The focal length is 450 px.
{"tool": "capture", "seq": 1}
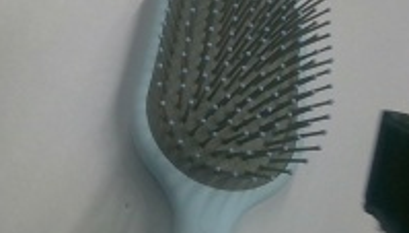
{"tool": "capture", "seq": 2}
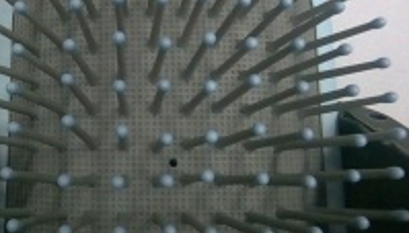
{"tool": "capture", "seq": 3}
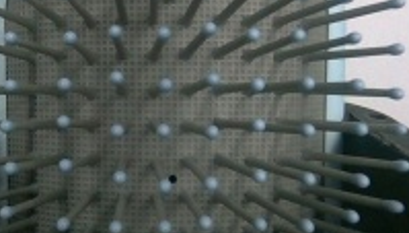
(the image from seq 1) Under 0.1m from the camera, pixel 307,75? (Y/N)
N
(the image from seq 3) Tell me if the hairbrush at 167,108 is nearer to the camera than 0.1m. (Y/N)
Y
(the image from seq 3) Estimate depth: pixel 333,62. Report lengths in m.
0.086
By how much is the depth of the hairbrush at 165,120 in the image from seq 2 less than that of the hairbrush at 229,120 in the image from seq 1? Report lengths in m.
0.101
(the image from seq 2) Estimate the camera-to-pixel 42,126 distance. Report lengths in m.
0.075
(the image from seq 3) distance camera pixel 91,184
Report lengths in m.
0.080
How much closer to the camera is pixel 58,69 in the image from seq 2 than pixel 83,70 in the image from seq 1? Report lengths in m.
0.111
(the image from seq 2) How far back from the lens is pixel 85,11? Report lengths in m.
0.075
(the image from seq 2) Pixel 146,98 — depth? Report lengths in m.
0.077
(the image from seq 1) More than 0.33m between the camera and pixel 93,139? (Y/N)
N
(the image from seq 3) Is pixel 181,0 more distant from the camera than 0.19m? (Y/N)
N
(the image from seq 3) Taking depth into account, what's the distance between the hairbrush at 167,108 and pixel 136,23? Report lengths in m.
0.016
